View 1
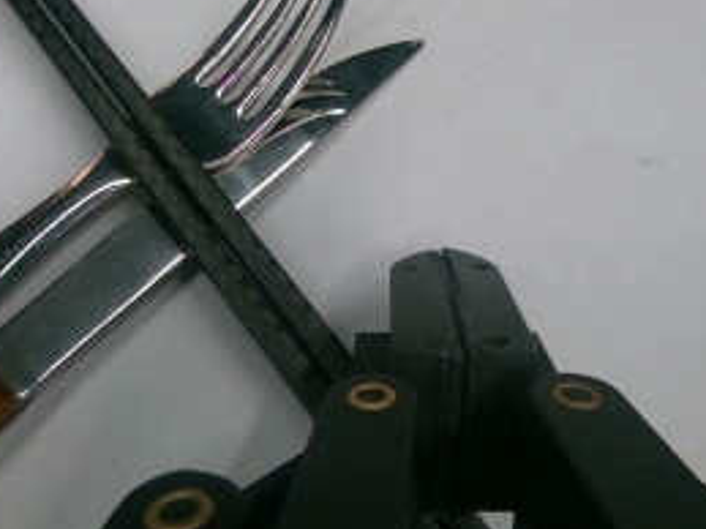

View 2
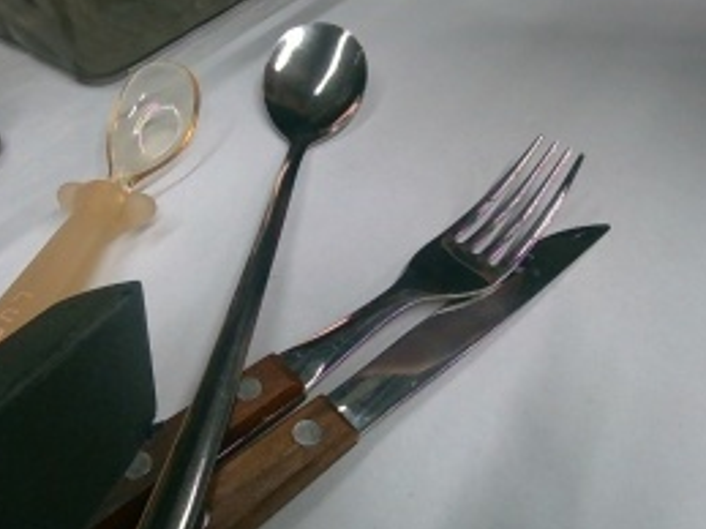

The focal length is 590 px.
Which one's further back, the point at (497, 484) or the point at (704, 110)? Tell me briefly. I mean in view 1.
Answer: The point at (704, 110) is further away.
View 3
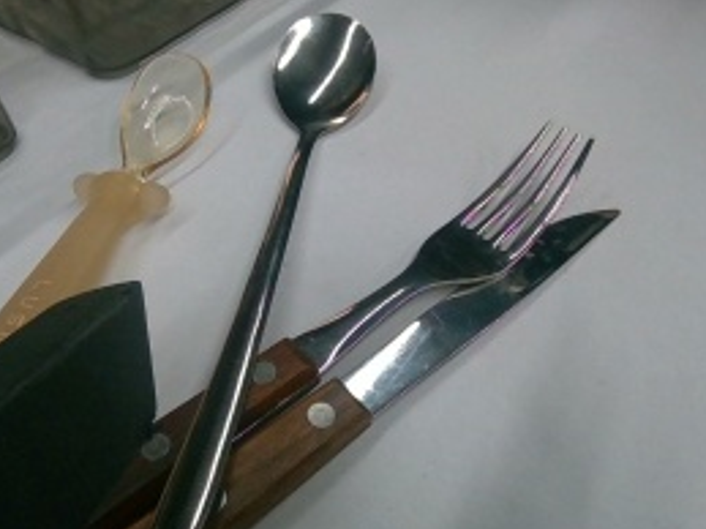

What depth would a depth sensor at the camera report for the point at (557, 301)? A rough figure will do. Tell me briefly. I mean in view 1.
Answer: The camera is 12 centimetres from the point at (557, 301).
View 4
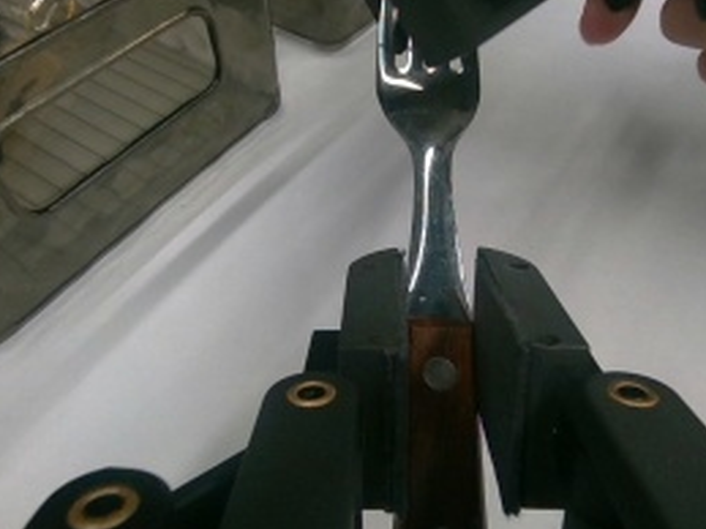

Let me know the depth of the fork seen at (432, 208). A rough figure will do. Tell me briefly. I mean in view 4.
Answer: 10 centimetres, roughly.
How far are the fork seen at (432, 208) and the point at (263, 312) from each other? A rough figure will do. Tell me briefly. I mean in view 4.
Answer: Approximately 10 centimetres.
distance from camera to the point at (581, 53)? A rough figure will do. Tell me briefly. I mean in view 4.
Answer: Roughly 28 centimetres from the viewpoint.
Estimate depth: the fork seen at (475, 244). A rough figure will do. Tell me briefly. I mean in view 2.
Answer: About 17 centimetres.
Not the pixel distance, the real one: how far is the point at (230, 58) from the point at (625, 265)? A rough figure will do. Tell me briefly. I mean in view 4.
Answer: Estimated: 16 centimetres.
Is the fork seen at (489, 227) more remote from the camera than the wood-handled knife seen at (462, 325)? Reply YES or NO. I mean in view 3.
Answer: YES
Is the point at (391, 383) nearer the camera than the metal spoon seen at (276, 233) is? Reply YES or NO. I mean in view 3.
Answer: YES
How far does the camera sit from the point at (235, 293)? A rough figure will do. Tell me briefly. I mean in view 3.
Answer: Depth: 16 centimetres.
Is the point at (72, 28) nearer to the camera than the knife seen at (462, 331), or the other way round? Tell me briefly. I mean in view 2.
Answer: The knife seen at (462, 331), it seems.
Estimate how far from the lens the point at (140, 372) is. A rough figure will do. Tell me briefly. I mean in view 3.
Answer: Approximately 8 centimetres.
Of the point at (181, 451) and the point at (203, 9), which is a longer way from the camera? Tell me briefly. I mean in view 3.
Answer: The farther one is the point at (203, 9).
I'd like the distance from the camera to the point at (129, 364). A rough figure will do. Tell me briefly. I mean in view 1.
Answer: The point at (129, 364) sits about 11 centimetres away.
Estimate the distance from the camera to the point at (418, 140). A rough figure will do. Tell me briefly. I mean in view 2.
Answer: Close to 21 centimetres.
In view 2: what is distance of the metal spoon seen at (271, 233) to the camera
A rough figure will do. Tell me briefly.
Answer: Approximately 17 centimetres.
